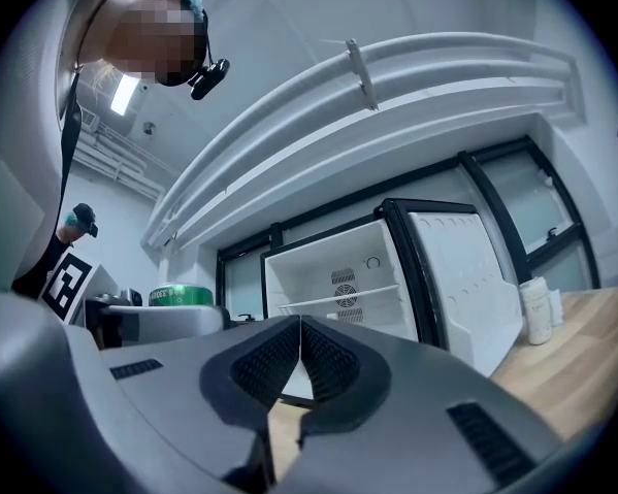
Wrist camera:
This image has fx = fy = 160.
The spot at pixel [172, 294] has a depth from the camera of 10 centimeters.
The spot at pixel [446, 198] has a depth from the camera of 85 centimeters.
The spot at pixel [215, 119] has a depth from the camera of 146 centimeters.
